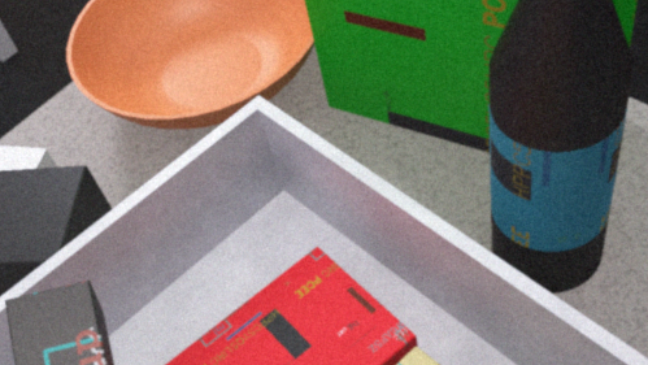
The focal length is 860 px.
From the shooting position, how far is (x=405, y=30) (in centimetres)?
48.3

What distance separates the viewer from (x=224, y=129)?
471 millimetres

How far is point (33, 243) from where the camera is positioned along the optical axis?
47.0 centimetres

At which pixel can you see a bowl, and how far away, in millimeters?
[192, 34], 639 millimeters

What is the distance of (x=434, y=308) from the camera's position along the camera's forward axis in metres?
0.46

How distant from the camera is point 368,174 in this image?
0.43m

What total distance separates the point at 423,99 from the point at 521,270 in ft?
0.41

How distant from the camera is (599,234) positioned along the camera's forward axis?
431 millimetres

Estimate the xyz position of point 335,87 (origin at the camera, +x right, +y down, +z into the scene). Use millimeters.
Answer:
(8, -61, 554)

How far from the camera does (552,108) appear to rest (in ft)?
1.16

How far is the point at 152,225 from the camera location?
1.520 ft

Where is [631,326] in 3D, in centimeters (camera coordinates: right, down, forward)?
(15.9, 7.4, 43.7)
